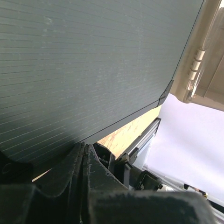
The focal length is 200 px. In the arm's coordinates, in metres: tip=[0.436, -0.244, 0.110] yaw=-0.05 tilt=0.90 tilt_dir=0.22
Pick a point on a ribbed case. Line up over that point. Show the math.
Ribbed case: pixel (71, 70)
Where the gripper would land: (80, 144)
Gap right in the image ≈ -0.007 m
Gap up in the image ≈ 0.062 m
Image right, in the arm's axes = (cos(yaw), sin(yaw)) = (cos(-0.05), sin(-0.05)) = (0.999, -0.050)
Image up, in the arm's axes = (-sin(yaw), cos(yaw)) = (0.050, 0.999)
Move = gap right × image right + gap up × image up = -0.007 × (0.999, -0.050) + 0.062 × (0.050, 0.999) = (-0.004, 0.062) m
Goal = tip + move = (0.436, -0.244) + (-0.004, 0.062) = (0.432, -0.182) m
Distance to move = √((-0.004)² + 0.062²) = 0.062 m
Lined up to begin with (within 0.02 m)? 0.062 ≥ 0.02, so no
